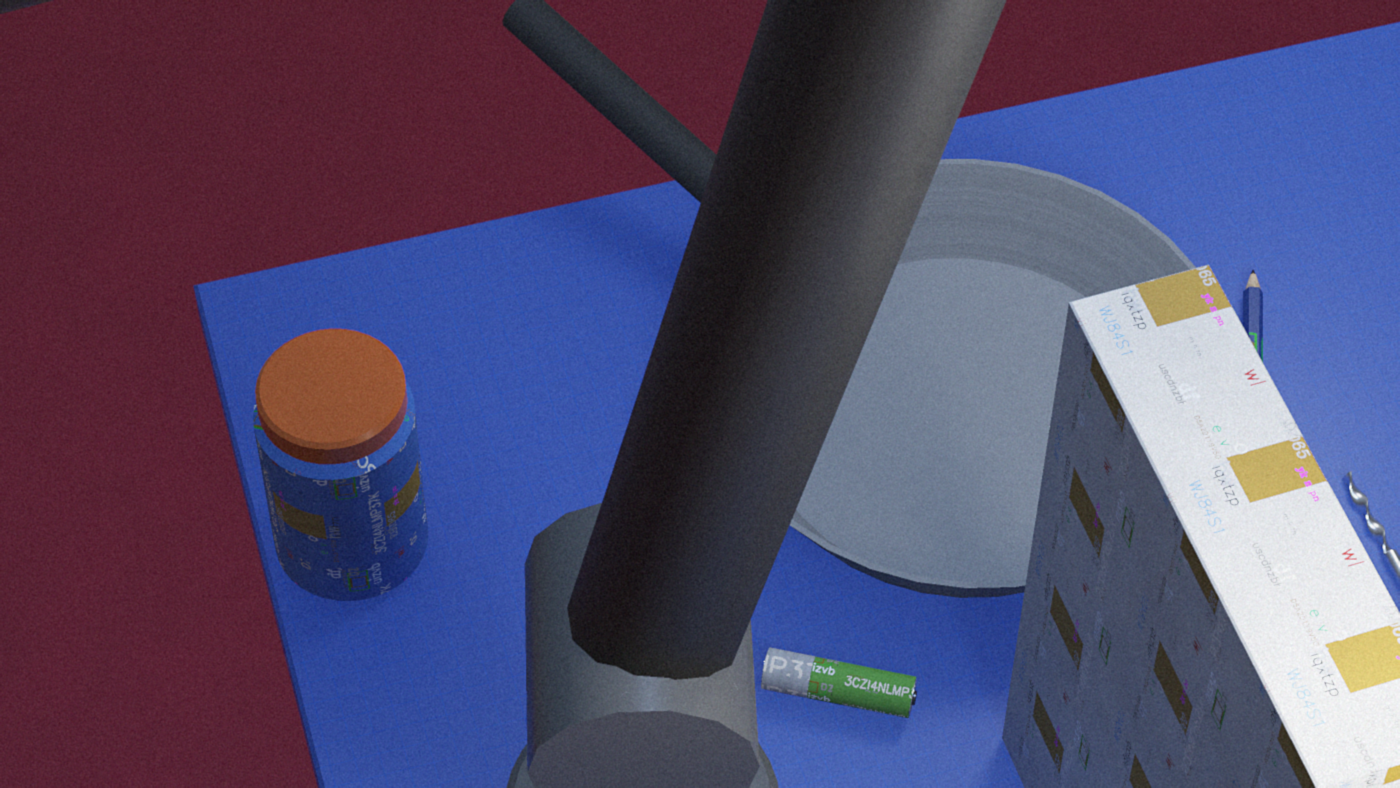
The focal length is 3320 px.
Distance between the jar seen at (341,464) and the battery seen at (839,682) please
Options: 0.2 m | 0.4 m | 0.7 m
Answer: 0.2 m
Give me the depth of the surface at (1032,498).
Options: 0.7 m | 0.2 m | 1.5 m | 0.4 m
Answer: 1.5 m
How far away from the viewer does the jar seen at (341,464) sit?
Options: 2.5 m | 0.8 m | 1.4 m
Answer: 1.4 m
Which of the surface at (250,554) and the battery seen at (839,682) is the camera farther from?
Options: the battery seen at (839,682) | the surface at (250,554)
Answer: the surface at (250,554)
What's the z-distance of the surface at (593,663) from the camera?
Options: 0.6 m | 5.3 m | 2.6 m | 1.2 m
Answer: 1.2 m
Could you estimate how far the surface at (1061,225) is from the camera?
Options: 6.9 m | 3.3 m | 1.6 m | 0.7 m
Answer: 1.6 m
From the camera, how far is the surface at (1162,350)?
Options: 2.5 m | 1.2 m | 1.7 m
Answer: 1.2 m
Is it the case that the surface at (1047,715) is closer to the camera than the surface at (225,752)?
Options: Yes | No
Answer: Yes
